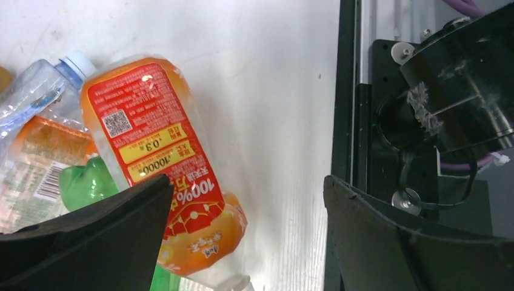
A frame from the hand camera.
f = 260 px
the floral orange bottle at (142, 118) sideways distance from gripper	2.5 in left
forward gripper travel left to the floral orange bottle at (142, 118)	1.3 in
